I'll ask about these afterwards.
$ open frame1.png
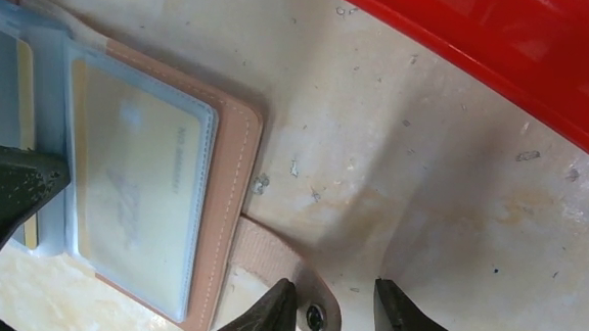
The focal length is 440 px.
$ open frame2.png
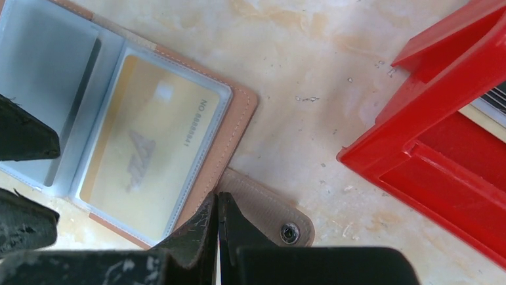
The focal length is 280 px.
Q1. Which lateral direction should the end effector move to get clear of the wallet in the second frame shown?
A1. right

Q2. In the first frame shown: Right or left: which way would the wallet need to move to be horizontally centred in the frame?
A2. right

